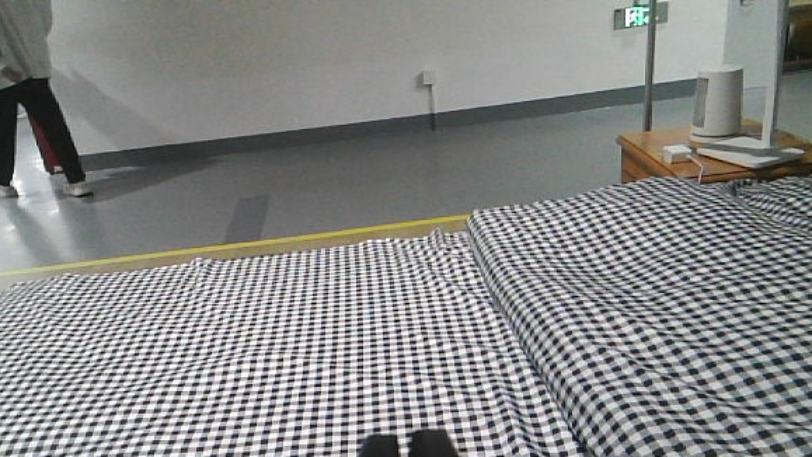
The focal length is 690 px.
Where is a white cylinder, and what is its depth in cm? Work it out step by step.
Location: (718, 91)
Endpoints: (715, 137), (719, 66)
Size in pixels = √((719 - 715)² + (137 - 66)²) = 71 px
True size ≈ 18.3 cm
Distance from the camera = focal length × true size / size in pixels = 690 × 18.3 / 71 = 177.8 cm
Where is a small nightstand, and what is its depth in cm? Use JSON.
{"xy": [643, 146], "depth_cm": 194.6}
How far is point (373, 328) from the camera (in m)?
1.14
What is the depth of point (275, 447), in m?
0.87
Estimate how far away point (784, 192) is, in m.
1.38
